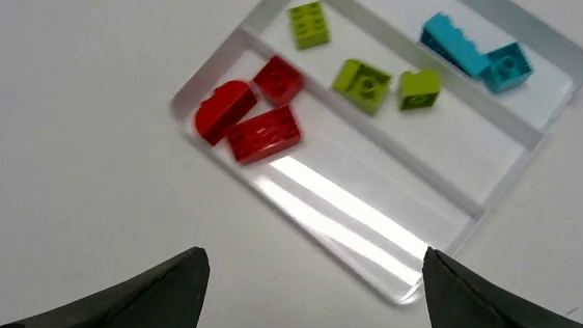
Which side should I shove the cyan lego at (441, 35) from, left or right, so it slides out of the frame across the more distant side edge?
Right
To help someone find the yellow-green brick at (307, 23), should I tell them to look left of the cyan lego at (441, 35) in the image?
Yes
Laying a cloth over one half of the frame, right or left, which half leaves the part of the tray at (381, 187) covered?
Right
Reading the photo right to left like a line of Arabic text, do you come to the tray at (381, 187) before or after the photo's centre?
Before
